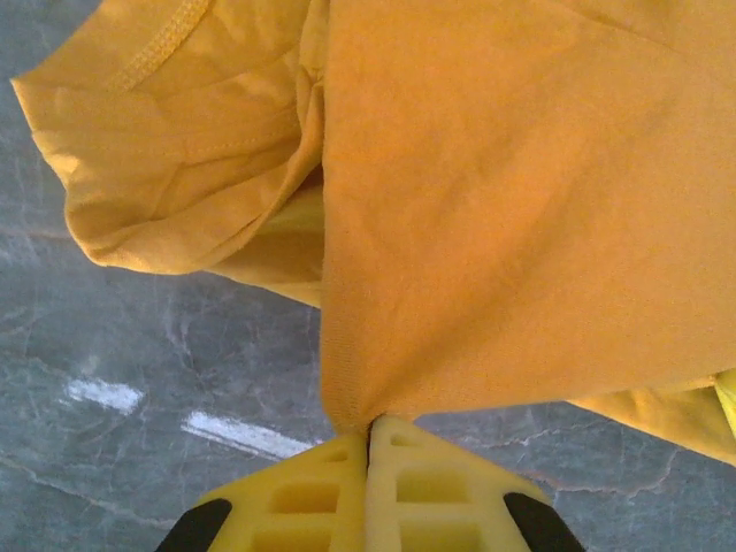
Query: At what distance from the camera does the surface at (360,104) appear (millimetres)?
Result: I'd estimate 151 mm.
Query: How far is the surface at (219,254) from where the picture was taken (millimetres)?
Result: The depth is 144 mm.
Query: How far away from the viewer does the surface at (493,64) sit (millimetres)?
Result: Depth: 159 mm.
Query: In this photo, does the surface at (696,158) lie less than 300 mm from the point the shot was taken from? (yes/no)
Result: Yes
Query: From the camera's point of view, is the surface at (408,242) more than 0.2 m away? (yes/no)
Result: No
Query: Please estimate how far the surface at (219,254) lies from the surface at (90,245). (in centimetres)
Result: Roughly 3.8 cm in a straight line.
